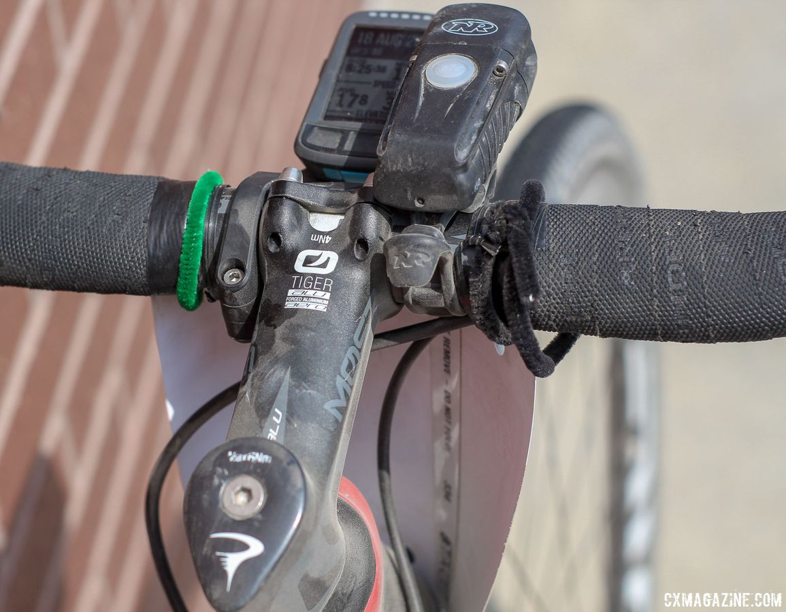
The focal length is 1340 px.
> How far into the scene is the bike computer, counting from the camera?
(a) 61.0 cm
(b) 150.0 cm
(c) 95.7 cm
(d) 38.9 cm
d
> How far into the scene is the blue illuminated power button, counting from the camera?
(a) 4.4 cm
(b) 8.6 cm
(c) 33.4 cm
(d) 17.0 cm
c
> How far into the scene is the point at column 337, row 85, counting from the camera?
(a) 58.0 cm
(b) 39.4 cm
b
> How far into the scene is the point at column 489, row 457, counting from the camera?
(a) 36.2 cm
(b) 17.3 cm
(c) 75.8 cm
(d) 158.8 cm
a
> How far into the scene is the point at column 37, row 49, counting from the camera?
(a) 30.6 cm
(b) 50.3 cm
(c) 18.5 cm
b
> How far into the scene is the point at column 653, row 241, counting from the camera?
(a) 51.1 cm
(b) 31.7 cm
b
